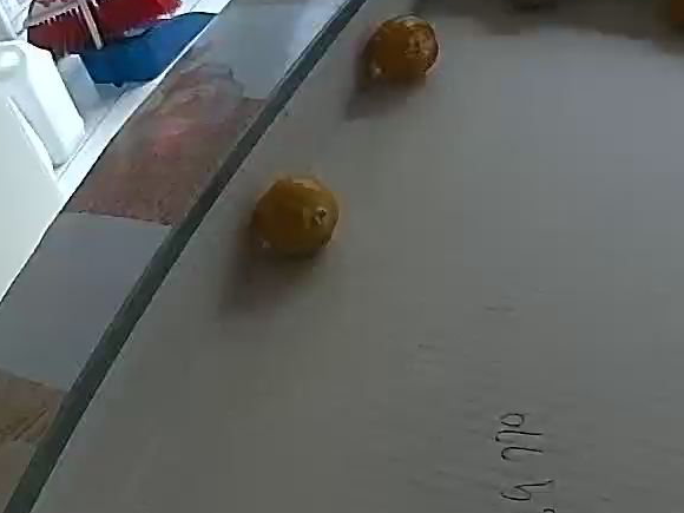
open gripper how much for the yellow fruit @ [297, 215] (centimetres)?
Looks like 2.3 centimeters.

Estimate the camera's range to the yellow fruit @ [297, 215]. In centimetres, please.
Approximately 19.0 centimeters.

How far from the camera would you say the tray is (centimetres)?
Roughly 18.1 centimeters from the viewpoint.

